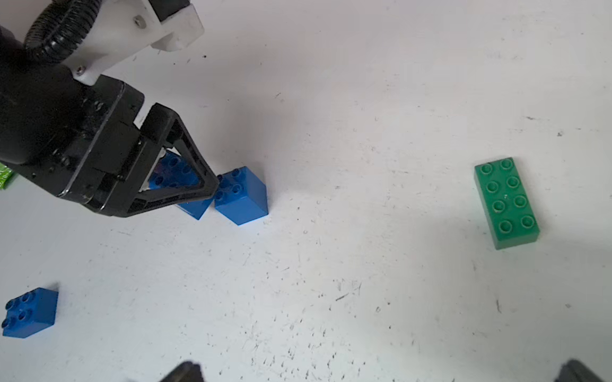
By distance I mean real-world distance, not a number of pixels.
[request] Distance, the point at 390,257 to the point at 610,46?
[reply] 0.287 metres
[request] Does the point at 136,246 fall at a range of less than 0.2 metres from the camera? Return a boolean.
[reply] False
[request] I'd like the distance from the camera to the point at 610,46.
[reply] 0.289 metres
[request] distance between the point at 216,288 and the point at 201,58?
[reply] 0.305 metres
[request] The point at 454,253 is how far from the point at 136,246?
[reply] 0.312 metres
